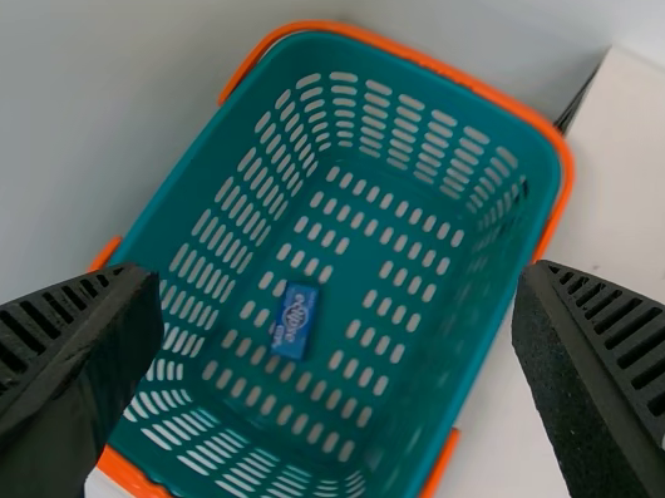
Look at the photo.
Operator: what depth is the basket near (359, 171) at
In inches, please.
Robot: About 23 inches.
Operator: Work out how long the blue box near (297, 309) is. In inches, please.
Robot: About 3 inches.
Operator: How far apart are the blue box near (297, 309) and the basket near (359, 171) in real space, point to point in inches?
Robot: About 7 inches.
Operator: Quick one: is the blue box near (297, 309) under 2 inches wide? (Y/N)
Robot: Y.
